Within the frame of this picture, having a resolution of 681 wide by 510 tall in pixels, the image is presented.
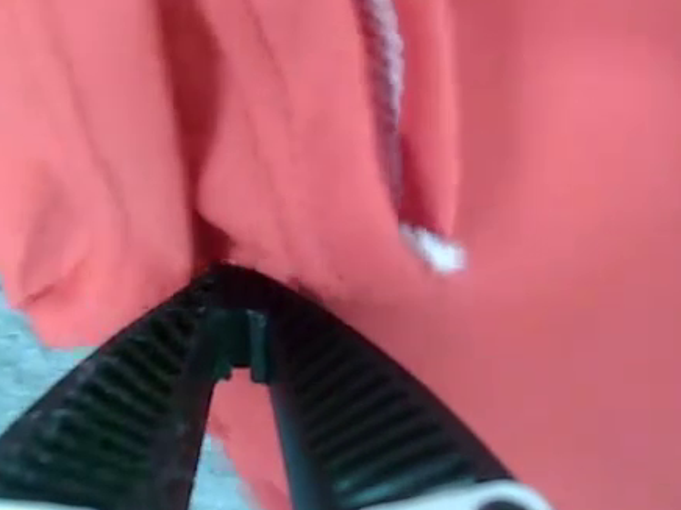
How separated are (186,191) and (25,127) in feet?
0.098

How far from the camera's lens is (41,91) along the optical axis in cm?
11.5

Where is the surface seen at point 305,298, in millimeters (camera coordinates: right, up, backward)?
(-6, -8, -125)

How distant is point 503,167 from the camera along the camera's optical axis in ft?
0.362

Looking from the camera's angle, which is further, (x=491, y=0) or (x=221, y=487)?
(x=221, y=487)

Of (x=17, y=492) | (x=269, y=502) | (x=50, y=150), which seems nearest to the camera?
(x=17, y=492)

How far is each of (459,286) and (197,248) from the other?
48 millimetres

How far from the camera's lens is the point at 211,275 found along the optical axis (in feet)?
0.427

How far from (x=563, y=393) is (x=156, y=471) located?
79 mm

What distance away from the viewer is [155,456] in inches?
3.55

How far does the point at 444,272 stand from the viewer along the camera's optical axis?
124mm

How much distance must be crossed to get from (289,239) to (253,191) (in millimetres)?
11

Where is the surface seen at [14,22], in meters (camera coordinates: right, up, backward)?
(-0.052, 0.037, -0.107)

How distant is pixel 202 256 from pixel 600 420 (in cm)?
8.1

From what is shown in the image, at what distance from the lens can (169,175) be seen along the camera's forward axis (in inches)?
4.84

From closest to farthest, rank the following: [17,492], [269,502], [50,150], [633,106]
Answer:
[17,492] → [633,106] → [50,150] → [269,502]

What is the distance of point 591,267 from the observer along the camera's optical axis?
119 mm

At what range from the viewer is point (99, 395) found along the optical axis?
0.098 metres

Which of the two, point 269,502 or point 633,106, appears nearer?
point 633,106

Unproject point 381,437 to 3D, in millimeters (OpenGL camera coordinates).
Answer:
(5, -23, -94)

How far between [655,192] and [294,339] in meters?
0.059

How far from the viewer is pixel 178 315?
0.385 ft

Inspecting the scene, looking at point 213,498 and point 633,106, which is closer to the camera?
point 633,106
